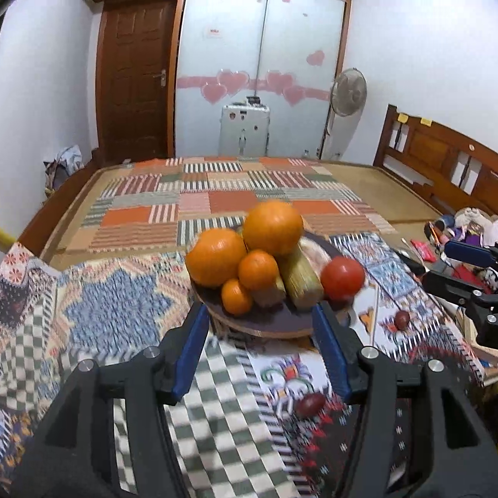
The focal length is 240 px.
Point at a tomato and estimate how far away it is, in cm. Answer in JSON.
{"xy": [343, 273], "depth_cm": 22.4}
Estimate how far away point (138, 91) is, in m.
1.83
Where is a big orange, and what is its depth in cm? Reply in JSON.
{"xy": [272, 226], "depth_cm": 22.6}
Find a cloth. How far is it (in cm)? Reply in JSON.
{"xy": [115, 306], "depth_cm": 23.0}
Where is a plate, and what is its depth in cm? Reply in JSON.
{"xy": [261, 323], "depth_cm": 22.2}
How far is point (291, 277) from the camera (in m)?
0.24
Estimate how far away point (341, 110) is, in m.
1.55
